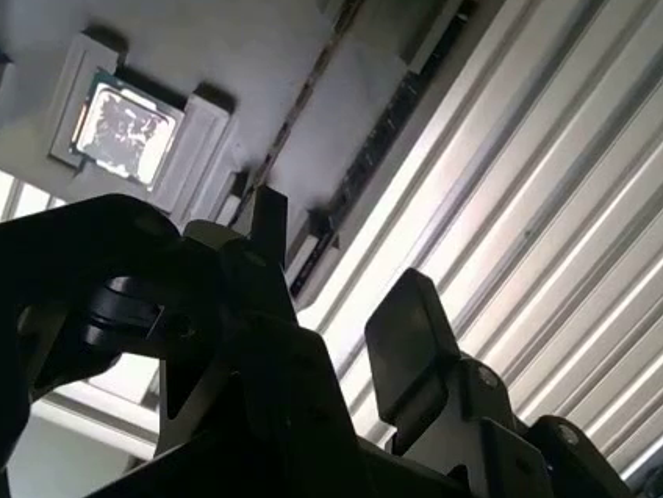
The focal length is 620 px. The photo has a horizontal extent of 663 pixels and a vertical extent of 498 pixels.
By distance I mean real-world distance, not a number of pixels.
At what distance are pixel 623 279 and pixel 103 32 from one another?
0.255m

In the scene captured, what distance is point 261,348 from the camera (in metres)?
0.089

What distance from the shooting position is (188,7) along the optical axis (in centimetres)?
23.6

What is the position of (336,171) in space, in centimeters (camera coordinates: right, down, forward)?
(0.2, -3.3, 26.4)

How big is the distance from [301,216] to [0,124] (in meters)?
0.131

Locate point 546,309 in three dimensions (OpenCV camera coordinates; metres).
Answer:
(0.106, 0.030, 0.305)

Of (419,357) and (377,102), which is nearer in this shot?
(419,357)

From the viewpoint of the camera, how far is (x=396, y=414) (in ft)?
0.426

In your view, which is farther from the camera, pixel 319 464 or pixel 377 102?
pixel 377 102

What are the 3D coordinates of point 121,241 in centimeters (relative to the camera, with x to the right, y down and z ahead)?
(-3.4, -0.1, 10.0)

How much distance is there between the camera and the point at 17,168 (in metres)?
0.264

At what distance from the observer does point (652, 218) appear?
0.936 feet

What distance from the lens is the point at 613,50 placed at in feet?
0.833

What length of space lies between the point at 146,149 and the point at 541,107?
0.164m

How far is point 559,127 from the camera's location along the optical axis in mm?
267

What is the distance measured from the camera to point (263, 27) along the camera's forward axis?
240 mm

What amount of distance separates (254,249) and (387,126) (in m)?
0.152

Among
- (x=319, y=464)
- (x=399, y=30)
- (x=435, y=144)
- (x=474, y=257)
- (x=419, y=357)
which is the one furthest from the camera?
(x=474, y=257)

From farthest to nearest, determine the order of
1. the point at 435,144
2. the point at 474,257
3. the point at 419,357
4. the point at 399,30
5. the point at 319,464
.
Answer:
the point at 474,257 > the point at 435,144 > the point at 399,30 > the point at 419,357 > the point at 319,464

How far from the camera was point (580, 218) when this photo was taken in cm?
28.5

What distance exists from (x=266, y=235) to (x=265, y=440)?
5.6 centimetres

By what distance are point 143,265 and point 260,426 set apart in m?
0.036

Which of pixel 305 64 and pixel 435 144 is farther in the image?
pixel 435 144
